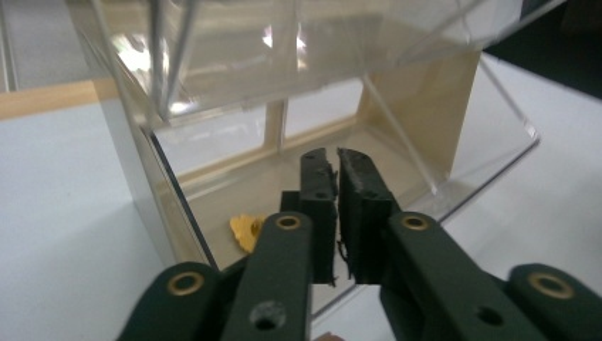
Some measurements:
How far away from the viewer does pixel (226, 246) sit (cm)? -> 22.2 centimeters
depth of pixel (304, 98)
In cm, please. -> 40.4 centimeters
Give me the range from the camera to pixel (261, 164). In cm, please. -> 29.3 centimeters
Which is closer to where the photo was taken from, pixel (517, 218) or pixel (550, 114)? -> pixel (517, 218)
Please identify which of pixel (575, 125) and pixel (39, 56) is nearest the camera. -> pixel (575, 125)
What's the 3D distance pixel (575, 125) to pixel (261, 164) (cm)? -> 45.9 centimeters
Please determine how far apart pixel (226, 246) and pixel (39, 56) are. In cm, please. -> 237.3 centimeters
